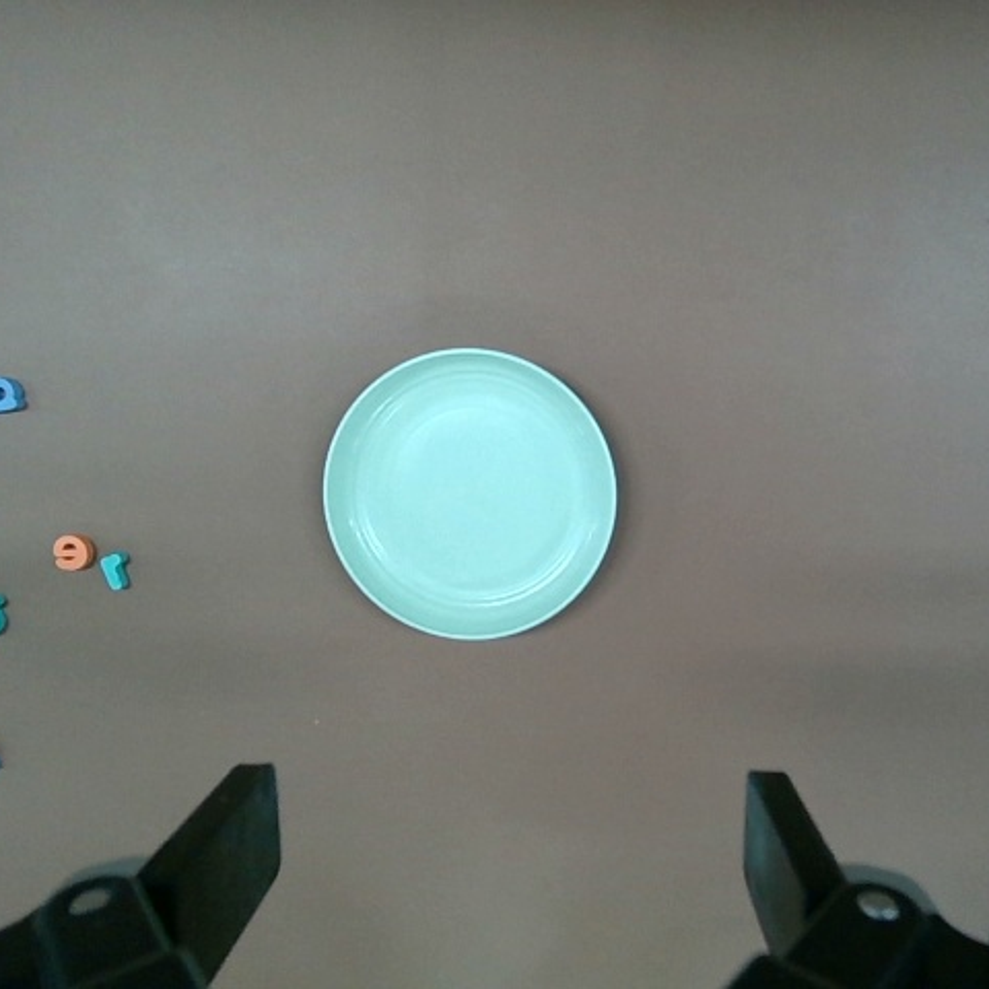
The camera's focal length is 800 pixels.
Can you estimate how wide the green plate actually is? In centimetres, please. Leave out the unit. 19.8
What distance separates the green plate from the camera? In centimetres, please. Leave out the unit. 55.6
